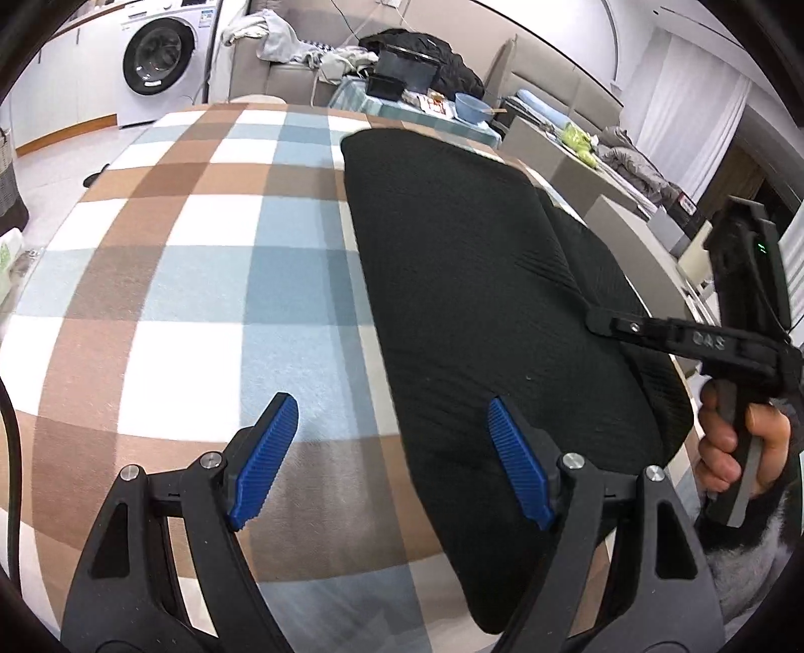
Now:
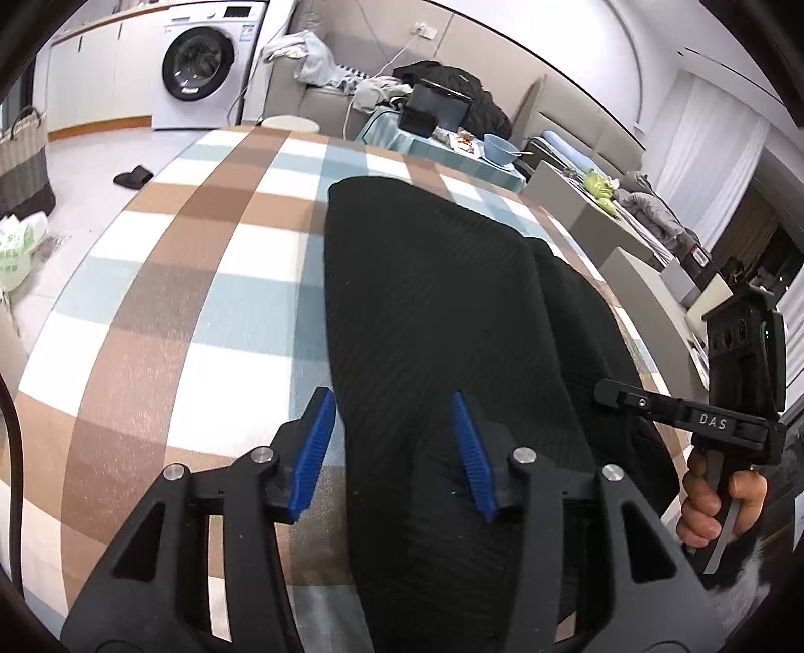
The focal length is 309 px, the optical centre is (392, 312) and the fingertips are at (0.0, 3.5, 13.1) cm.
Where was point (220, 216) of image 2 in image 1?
[171, 191]
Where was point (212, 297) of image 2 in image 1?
[162, 271]
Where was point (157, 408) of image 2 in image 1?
[112, 395]
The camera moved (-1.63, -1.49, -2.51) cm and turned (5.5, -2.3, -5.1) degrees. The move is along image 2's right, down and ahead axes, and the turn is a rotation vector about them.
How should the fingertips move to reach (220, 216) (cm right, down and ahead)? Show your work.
Same point in image 1: (171, 191)
Lens distortion: too large to triangulate
Estimated depth: about 27.4 cm
Right of the camera: about -18.0 cm
Down from the camera: about -10.0 cm
Offset = (right, down, depth) - fingertips = (-18.0, -10.0, 27.4) - (0.0, 3.5, 13.1) = (-18.0, -13.5, 14.3) cm
Between the fingers? no
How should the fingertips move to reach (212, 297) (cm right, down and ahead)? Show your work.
Same point in image 1: (162, 271)
Lens distortion: too large to triangulate
Estimated depth: about 20.9 cm
Right of the camera: about -13.9 cm
Down from the camera: about -1.2 cm
Offset = (right, down, depth) - fingertips = (-13.9, -1.2, 20.9) - (0.0, 3.5, 13.1) = (-13.9, -4.7, 7.8) cm
Between the fingers? no
